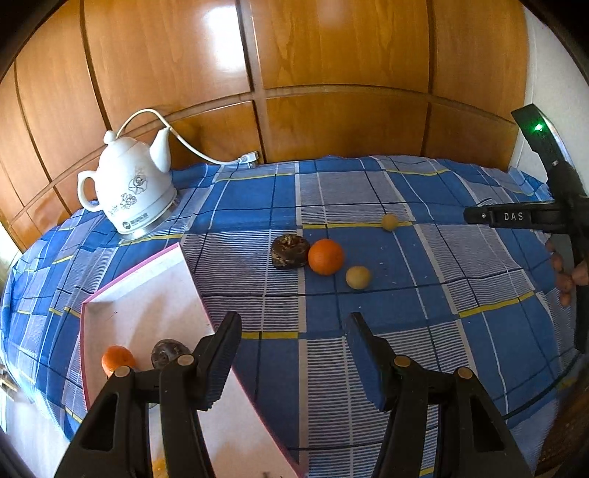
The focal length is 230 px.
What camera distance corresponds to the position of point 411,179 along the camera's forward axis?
38.3 centimetres

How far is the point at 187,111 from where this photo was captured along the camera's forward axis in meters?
0.375

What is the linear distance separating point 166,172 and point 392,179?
0.421 meters

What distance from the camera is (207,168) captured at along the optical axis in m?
0.477

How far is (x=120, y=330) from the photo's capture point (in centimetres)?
21.6

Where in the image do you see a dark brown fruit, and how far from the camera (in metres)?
(290, 251), 0.255 metres

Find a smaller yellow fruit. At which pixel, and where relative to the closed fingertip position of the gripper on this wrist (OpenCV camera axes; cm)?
[389, 222], offset (13.3, -8.1, 15.8)

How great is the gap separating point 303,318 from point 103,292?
0.277 meters

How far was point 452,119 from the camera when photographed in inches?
14.75

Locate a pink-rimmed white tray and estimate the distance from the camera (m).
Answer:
[147,290], 0.255 m

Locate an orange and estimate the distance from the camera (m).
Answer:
(326,256), 0.237 m

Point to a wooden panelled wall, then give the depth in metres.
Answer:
(331,74), 0.333 metres

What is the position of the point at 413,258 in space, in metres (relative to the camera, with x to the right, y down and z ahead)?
(0.155, 0.003, 0.260)

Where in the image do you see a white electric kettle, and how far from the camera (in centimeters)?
(127,189), 28.5 centimeters

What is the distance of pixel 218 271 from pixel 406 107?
50.0 cm

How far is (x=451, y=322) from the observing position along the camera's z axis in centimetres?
19.5

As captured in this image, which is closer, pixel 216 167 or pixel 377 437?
pixel 377 437

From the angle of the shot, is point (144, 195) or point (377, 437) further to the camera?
point (144, 195)

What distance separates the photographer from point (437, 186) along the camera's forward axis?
363 millimetres

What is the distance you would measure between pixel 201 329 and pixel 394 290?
0.214 metres

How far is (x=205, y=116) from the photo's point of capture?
15.26 inches

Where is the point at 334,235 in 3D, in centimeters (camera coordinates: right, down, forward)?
(5.6, -2.9, 29.9)
